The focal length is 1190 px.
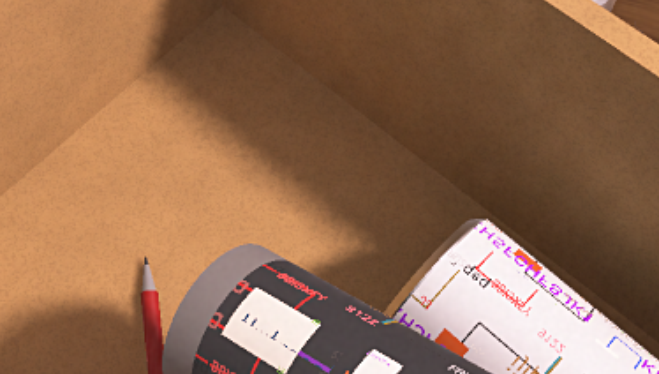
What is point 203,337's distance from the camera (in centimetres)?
43.6

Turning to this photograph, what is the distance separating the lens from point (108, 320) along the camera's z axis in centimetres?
56.5

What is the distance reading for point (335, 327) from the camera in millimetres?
426

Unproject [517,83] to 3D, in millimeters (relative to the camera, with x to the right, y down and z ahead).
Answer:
(79, -44, 513)

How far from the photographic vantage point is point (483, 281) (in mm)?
495

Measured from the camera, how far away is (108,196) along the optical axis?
1.953 feet

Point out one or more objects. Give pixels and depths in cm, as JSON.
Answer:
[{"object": "pen", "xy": [154, 355], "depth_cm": 55.0}, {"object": "can", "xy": [540, 339], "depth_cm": 48.8}]

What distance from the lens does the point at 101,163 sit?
60.4 cm

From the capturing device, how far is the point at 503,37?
49.7 centimetres

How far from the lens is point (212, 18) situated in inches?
25.57
